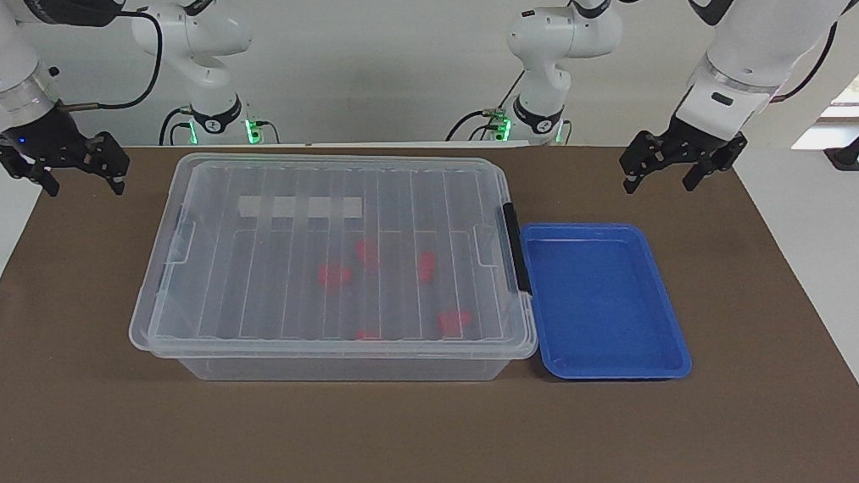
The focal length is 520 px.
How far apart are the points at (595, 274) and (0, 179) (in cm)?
130.2
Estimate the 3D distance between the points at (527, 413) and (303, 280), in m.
0.44
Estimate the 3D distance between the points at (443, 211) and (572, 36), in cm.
53.6
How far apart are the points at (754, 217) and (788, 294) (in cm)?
19.6
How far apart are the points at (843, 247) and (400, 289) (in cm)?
100.5
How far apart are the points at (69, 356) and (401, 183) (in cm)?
66.7
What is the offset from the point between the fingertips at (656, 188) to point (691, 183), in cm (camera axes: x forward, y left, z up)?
-1.2, -4.3, 0.6
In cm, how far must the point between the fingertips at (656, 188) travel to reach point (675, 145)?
10.4
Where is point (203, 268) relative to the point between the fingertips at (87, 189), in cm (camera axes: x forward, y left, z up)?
9.2, -13.2, -11.6
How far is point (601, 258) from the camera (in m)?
1.06
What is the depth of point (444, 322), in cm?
79.3
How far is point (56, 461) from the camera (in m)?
0.82
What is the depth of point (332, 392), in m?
0.90
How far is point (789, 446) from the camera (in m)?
0.86
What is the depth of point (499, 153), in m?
1.24
